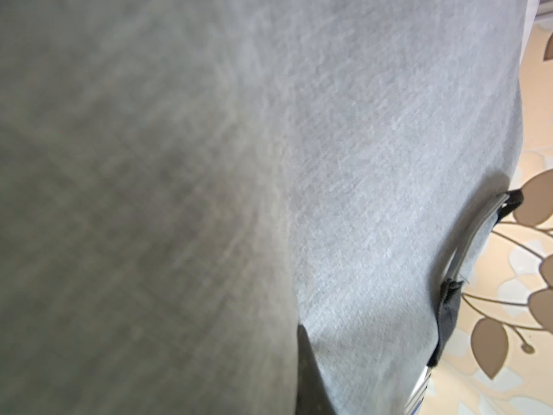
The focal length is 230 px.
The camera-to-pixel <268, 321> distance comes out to 7 cm.
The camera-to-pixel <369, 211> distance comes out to 10 cm.
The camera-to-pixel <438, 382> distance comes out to 53 cm.
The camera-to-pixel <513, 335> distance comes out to 44 cm.
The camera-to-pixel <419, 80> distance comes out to 10 cm.
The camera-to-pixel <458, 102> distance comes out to 13 cm.
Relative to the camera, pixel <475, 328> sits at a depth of 49 cm.
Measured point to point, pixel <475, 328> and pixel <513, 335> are 6 cm apart.
